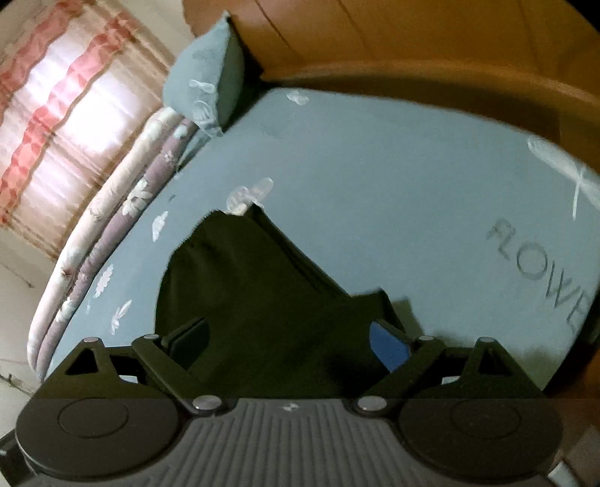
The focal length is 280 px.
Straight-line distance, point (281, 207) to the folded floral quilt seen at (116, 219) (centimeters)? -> Looks like 86.3 cm.
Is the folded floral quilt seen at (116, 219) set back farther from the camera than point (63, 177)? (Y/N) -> N
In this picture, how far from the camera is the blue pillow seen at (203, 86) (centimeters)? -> Roughly 66.9 cm.
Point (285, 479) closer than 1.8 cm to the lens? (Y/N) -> N
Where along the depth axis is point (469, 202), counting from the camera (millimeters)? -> Around 194 mm.
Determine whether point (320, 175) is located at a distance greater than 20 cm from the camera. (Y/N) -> Y
